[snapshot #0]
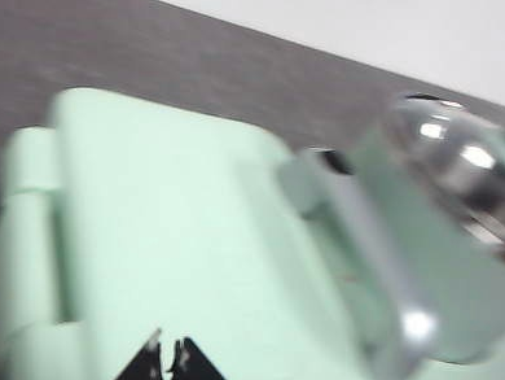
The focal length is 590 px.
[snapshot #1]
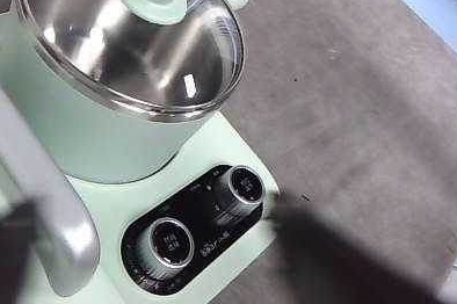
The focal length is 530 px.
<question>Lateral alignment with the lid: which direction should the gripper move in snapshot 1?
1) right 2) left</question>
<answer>2</answer>
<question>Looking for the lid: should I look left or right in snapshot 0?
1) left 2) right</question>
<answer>2</answer>
